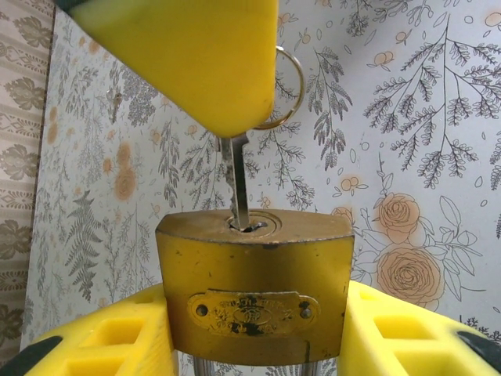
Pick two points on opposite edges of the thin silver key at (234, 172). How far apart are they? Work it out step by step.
Physical size ≈ 2.2 cm
Opposite edges: (234, 137), (235, 228)
Apparent size = sqrt((235 - 234)^2 + (228 - 137)^2) = 91 px
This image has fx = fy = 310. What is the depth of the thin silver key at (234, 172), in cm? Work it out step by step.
Distance = focal length * physical size / apparent size = 310 * 2.2 / 91 = 7.5 cm
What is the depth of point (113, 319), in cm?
7.2
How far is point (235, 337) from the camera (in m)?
0.076
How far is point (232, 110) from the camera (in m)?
0.067
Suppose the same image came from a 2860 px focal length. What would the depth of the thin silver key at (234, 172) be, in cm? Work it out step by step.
Distance = focal length * physical size / apparent size = 2860 * 2.2 / 91 = 69.1 cm
